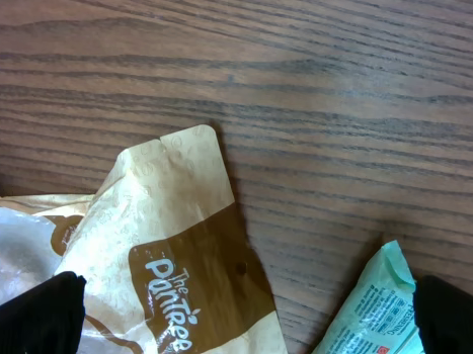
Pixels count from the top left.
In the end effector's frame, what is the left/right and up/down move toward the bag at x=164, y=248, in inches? 1.7 inches to the left, then 1.0 inches down
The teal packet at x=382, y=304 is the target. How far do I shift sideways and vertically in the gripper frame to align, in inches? 2.3 inches to the right, then 2.0 inches down
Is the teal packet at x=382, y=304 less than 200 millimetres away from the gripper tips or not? yes
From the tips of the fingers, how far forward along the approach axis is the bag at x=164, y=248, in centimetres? 5.2 centimetres
